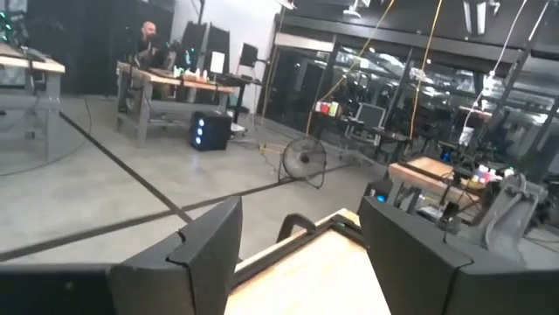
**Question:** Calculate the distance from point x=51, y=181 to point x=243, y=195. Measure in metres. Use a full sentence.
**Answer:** The estimated distance from point x=243, y=195 to point x=51, y=181 is 1.56 m.

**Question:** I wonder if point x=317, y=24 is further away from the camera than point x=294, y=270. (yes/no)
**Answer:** Yes

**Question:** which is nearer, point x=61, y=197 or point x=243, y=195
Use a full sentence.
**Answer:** Out of point x=61, y=197 and point x=243, y=195, closest to the camera is point x=61, y=197.

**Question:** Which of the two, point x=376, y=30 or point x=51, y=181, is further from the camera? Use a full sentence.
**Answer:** Looking at point x=376, y=30 and point x=51, y=181, the one further back is point x=376, y=30.

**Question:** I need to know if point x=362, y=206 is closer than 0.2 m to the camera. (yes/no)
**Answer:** Yes

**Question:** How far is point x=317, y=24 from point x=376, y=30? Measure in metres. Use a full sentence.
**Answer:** distance from point x=317, y=24 to point x=376, y=30 is roughly 1.02 m

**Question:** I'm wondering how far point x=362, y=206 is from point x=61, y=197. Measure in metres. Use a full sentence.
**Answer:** As the crow flies, point x=61, y=197 to point x=362, y=206 is 2.54 m.

